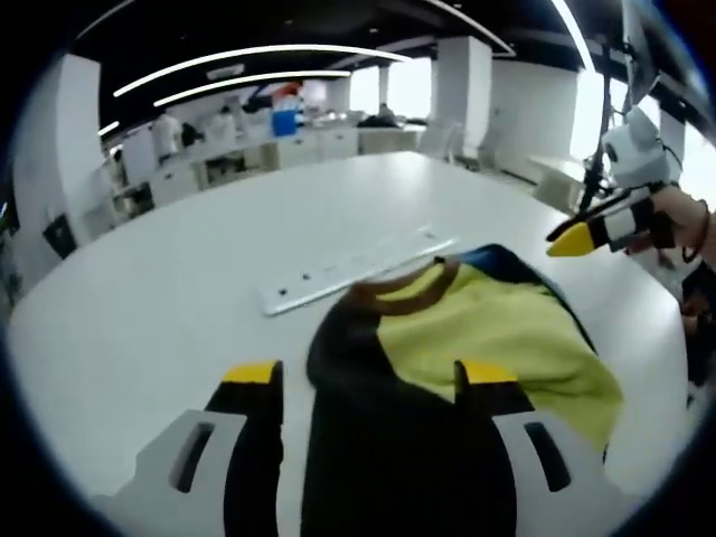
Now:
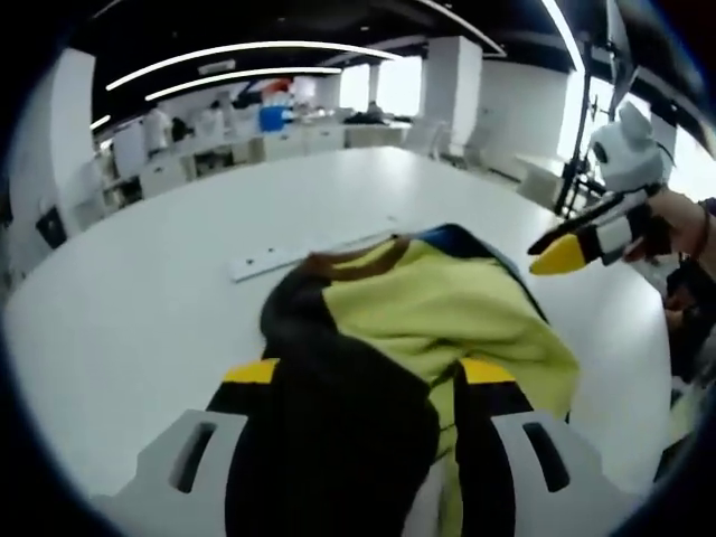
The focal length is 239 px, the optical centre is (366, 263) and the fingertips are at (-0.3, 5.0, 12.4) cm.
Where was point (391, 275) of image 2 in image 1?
[443, 307]
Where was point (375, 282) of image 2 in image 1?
[430, 317]
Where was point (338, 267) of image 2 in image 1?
[385, 299]
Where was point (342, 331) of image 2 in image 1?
[402, 378]
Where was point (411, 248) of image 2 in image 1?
[459, 274]
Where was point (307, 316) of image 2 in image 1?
[356, 359]
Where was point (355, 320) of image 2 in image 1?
[415, 363]
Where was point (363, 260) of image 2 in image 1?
[411, 289]
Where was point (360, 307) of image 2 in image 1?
[418, 347]
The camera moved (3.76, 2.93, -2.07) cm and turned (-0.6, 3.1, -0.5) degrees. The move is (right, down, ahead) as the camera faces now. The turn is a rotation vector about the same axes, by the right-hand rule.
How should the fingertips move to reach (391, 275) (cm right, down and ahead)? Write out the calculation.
Match in image 1: (443, 307)
Lens distortion: too large to triangulate
Depth ~ 21.8 cm
Right of the camera = (x - centre x) * depth / focal length = (391 - 366) * 21.8 / 239 = 2.3 cm
Down from the camera = (y - centre y) * depth / focal length = (275 - 263) * 21.8 / 239 = 1.1 cm
From the fingertips = (right, down, depth) - fingertips = (2.3, 1.1, 21.8) - (-0.3, 5.0, 12.4) = (2.6, -3.9, 9.4) cm
Between the fingers? no
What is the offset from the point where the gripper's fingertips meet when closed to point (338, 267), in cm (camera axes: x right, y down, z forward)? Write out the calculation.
Match in image 1: (385, 299)
Lens distortion: small
With the camera's turn undone = (385, 299) rotated by (0.6, -3.1, 0.5) degrees = (372, 296)
Shift in x = 372 - 338 = 34 px
Pixels from centre = 372 - 366 = 6 px
Depth = (focal length * move right - pixels from centre * move ahead) / shift = (239 * 3.76 - 6 * (-2.07)) / 34 = (898.64 - (-12.42)) / 34 = 911.06 / 34 = 26.8 cm
Right of the camera = (x - centre x) * depth / focal length = (338 - 366) * 26.8 / 239 = -3.1 cm
Down from the camera = (y - centre y) * depth / focal length = (267 - 263) * 26.8 / 239 = 0.4 cm
From the fingertips = (right, down, depth) - fingertips = (-3.1, 0.4, 26.8) - (-0.3, 5.0, 12.4) = (-2.8, -4.6, 14.4) cm
Between the fingers? no
